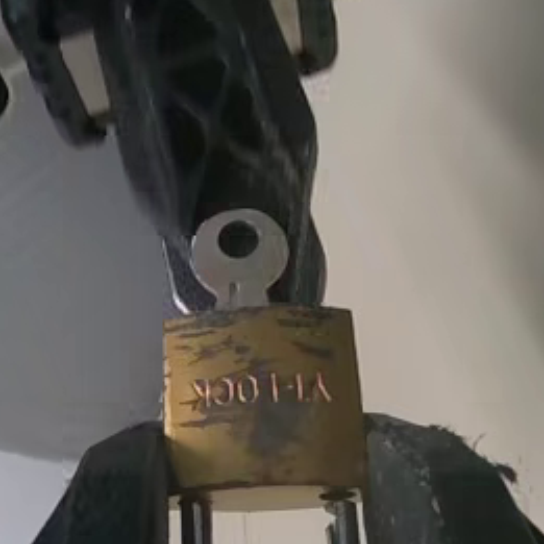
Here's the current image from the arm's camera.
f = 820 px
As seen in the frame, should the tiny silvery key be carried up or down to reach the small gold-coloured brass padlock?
down

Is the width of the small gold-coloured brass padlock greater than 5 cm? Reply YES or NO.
NO

